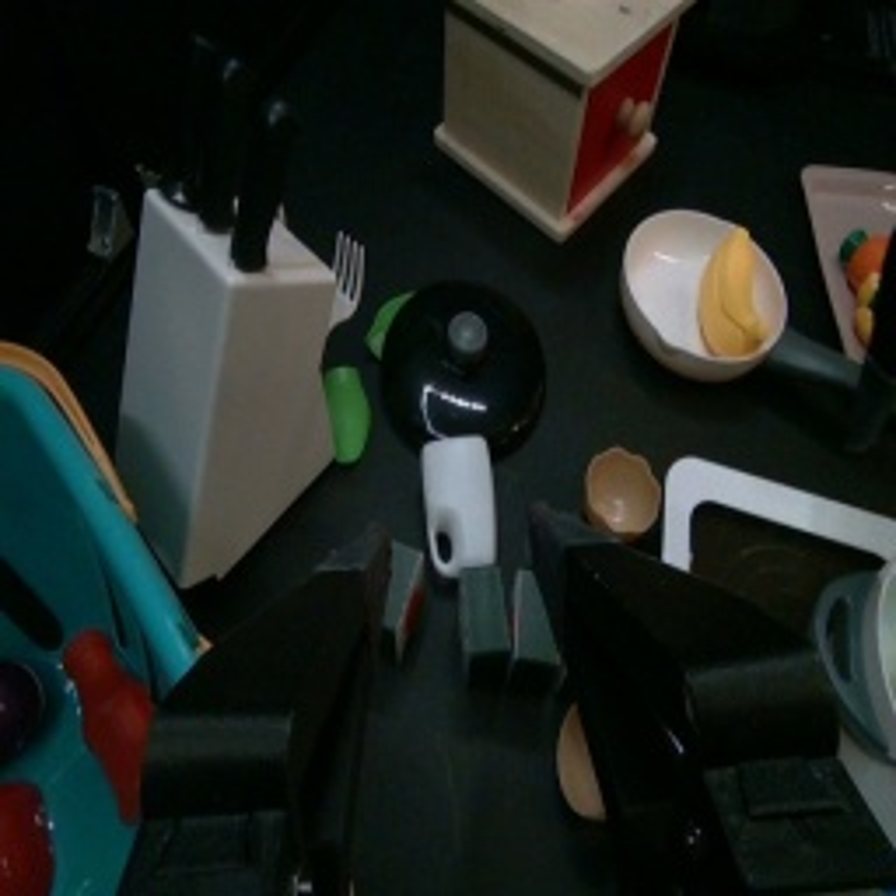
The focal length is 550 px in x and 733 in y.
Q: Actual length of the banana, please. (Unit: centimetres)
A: 7.7 cm.
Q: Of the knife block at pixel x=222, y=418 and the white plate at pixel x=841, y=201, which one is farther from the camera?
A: The white plate.
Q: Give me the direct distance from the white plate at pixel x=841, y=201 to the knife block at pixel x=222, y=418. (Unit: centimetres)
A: 53.9 cm.
